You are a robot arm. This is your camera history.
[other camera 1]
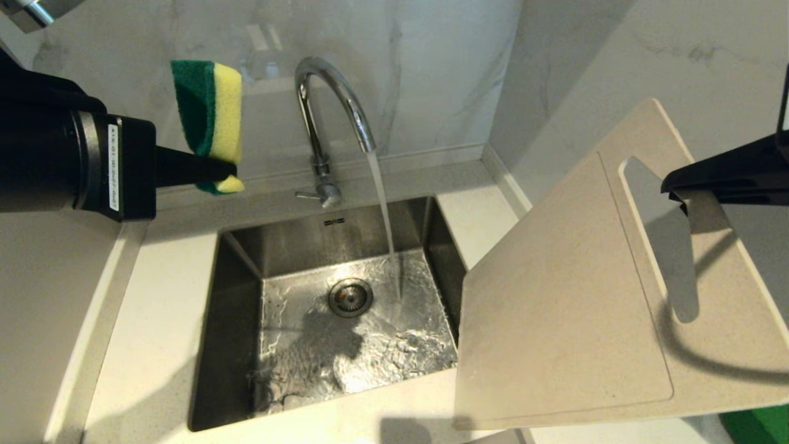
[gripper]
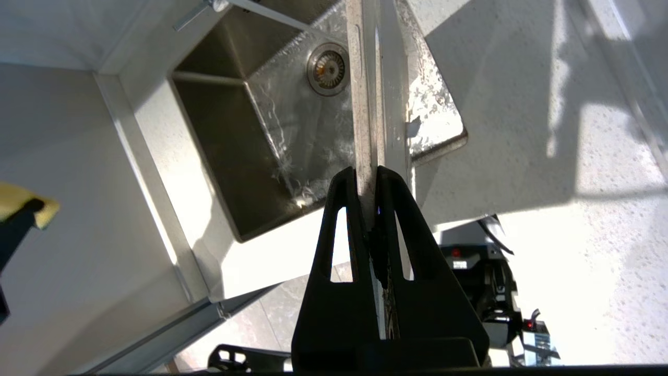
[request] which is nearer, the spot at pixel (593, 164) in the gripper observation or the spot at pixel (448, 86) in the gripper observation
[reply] spot at pixel (593, 164) in the gripper observation
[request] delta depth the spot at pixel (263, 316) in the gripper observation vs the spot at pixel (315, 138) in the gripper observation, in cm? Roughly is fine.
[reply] 116
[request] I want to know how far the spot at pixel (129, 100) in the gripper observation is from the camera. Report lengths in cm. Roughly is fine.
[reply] 82
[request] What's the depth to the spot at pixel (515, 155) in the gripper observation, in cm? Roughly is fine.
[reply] 41
